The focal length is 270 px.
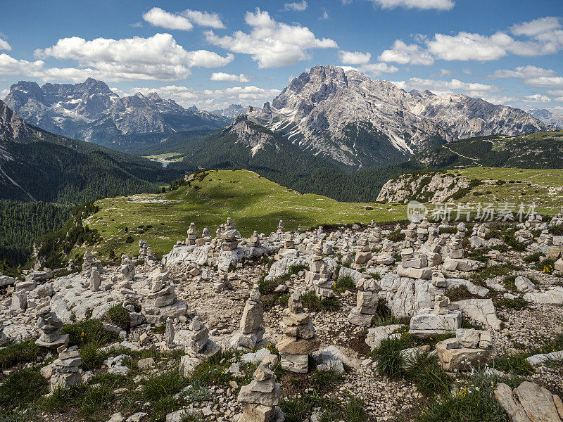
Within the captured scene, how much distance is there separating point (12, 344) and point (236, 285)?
13929 mm

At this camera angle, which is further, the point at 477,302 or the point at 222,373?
the point at 477,302

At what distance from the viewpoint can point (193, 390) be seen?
380 inches

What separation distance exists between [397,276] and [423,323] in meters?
5.35

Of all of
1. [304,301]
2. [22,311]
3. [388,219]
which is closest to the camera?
[304,301]

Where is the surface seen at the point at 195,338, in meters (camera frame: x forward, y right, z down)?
(12.48, -4.01, 5.99)

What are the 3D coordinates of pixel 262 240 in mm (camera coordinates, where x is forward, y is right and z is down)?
(33656, -2359, 3783)

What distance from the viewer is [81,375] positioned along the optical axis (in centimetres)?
1151

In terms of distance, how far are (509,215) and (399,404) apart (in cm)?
5543

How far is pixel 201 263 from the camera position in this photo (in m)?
27.8

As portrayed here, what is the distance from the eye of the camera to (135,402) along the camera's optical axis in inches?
380

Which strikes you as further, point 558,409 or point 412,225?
point 412,225

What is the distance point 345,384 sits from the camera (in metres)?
10.3

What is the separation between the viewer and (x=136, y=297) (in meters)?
20.3

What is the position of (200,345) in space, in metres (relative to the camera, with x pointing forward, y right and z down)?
(12.52, -3.83, 6.34)

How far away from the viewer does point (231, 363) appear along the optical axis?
38.0 feet

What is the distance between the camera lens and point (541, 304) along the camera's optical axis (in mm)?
14805

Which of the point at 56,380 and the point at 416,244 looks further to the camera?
the point at 416,244

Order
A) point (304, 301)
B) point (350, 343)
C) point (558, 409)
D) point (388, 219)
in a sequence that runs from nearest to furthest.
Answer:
point (558, 409) → point (350, 343) → point (304, 301) → point (388, 219)

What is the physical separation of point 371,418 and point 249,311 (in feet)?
21.4

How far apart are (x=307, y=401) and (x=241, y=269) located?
17.2 m

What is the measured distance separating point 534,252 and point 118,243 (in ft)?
293

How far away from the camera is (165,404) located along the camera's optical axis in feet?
30.7
